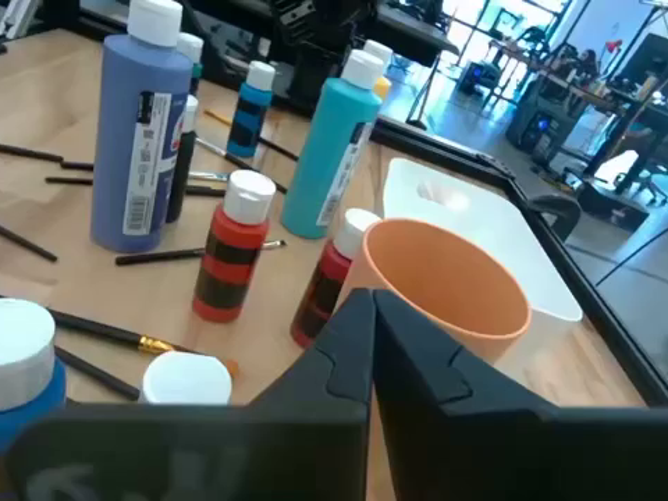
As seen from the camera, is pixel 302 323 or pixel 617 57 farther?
pixel 617 57

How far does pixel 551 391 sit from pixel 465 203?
191mm

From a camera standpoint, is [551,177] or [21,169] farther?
[551,177]

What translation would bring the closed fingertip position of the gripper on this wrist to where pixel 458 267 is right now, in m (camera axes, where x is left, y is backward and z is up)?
(-0.049, -0.108, 0.011)

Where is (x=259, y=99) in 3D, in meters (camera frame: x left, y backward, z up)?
(0.078, -0.474, 0.159)

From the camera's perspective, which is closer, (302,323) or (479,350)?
(479,350)

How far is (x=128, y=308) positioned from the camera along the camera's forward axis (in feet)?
0.924

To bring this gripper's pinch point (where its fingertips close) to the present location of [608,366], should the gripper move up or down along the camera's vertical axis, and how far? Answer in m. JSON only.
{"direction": "down", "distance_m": 0.093}

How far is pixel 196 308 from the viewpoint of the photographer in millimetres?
296

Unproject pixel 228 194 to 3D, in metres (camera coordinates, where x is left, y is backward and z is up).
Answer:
(0.059, -0.253, 0.032)

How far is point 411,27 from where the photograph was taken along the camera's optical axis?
3.348 feet

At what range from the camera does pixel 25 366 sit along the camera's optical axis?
0.128m

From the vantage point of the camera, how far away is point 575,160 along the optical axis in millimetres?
4465

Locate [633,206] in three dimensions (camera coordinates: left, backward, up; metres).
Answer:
(-2.629, -3.922, 0.384)

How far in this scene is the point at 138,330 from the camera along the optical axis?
0.888 feet

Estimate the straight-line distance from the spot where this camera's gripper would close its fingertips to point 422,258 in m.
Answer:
0.113

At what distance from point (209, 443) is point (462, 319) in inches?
7.65

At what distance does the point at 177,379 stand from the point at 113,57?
0.197 m

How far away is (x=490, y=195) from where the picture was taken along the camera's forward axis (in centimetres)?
47.7

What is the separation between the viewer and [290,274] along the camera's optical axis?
1.208 feet

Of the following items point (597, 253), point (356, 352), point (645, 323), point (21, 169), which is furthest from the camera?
point (597, 253)

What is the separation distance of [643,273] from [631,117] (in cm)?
140.5

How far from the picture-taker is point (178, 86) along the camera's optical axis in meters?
0.267

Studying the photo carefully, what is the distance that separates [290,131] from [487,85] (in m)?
4.950

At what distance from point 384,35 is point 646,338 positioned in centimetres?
236.9

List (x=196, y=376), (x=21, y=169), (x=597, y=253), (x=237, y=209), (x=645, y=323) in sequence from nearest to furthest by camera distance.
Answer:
(x=196, y=376) < (x=237, y=209) < (x=21, y=169) < (x=645, y=323) < (x=597, y=253)

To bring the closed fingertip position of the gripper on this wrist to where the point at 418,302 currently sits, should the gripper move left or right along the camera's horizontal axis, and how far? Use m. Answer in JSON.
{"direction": "right", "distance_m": 0.030}
